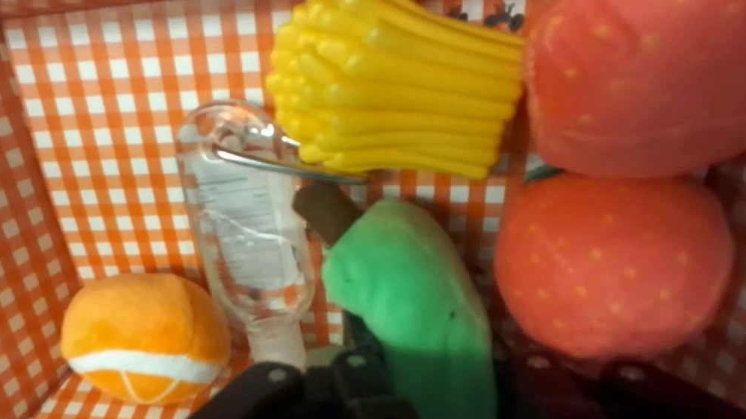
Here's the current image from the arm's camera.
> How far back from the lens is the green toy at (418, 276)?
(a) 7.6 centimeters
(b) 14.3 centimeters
(b)
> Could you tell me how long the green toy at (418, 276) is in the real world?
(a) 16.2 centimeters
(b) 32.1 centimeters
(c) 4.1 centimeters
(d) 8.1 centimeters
(d)
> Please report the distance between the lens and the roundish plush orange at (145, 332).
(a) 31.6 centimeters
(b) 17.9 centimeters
(b)
